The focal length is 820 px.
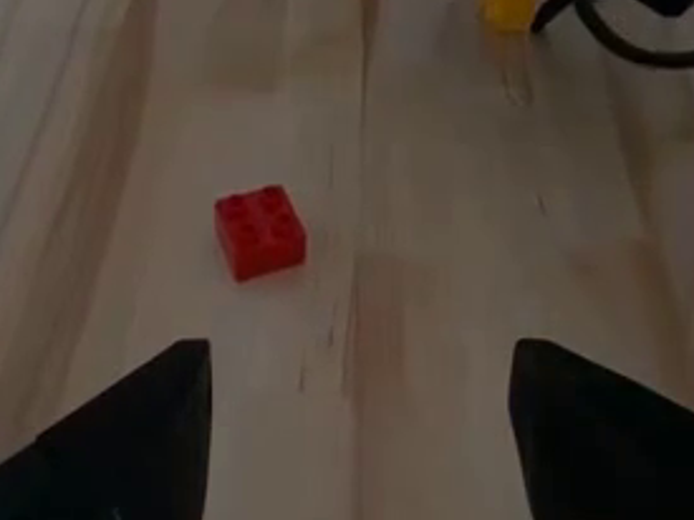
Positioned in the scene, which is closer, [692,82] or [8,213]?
[8,213]

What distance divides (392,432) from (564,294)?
0.106 m

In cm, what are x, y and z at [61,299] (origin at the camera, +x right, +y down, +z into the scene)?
(-12.1, 1.7, 34.0)

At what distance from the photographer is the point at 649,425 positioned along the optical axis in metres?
0.081

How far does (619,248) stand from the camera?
38.4 centimetres

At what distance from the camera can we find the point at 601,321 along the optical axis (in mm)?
357

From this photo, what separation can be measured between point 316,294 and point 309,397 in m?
0.051

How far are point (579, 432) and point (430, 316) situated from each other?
0.866 feet

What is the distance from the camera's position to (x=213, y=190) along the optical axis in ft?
1.267

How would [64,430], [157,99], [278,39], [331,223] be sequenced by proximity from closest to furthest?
[64,430] < [331,223] < [157,99] < [278,39]

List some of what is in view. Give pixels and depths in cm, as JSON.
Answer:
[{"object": "small red block", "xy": [261, 230], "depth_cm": 34.7}]

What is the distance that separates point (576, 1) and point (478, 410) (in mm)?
218

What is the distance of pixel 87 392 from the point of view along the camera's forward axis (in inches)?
12.36

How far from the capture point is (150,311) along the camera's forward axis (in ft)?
1.116

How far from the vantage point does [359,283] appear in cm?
35.8

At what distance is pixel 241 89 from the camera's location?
1.420ft

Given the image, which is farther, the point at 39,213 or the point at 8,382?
the point at 39,213

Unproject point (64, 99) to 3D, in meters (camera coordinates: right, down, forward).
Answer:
(-0.148, -0.084, 0.418)
